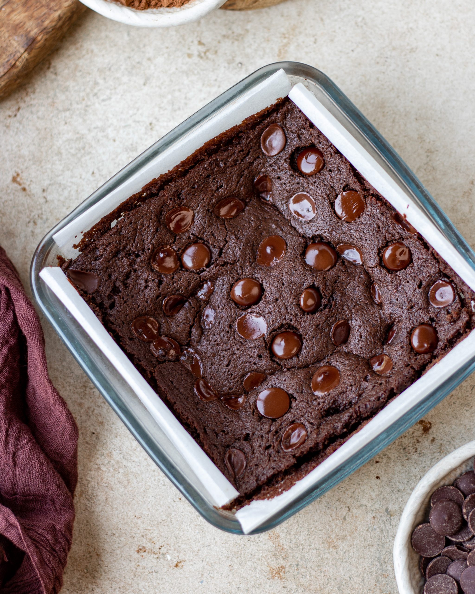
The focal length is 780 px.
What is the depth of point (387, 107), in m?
0.44
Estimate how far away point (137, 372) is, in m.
0.37
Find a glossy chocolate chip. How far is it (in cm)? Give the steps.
Position in the image: (446, 517)
Edges: (440, 501), (451, 534)
Apparent span = √((451 - 440)² + (534 - 501)²) = 35 px
True span ≈ 1.8 cm
Depth = focal length · true span / apparent span = 780 · 1.8 / 35 = 40.1 cm
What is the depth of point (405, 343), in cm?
37.7
